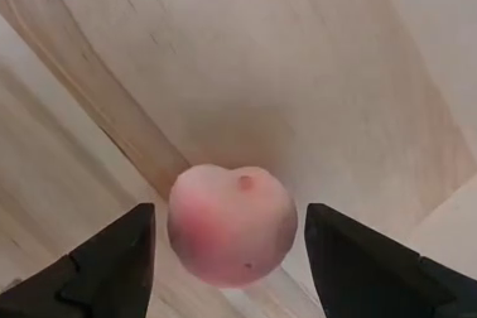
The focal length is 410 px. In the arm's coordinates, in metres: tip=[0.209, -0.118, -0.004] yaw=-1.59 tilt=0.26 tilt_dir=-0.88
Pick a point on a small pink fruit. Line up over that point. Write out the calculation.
Small pink fruit: pixel (232, 208)
Spot straight below the gripper: (238, 224)
Offset right in the image ~ -0.004 m
Offset up in the image ~ 0.008 m
Image right, in the arm's axes = (cos(yaw), sin(yaw)) = (cos(-1.59), sin(-1.59)) = (-0.019, -1.000)
Image up, in the arm's axes = (-sin(yaw), cos(yaw)) = (1.000, -0.019)
Move = offset right * image right + offset up * image up = -0.004 * (-0.019, -1.000) + 0.008 * (1.000, -0.019) = (0.008, 0.004) m
Target = tip + move = (0.209, -0.118) + (0.008, 0.004) = (0.217, -0.114) m
Length of the move = sqrt(0.008**2 + 0.004**2) = 0.009 m
Lined up already (within 0.02 m)? 0.009 < 0.02, so yes
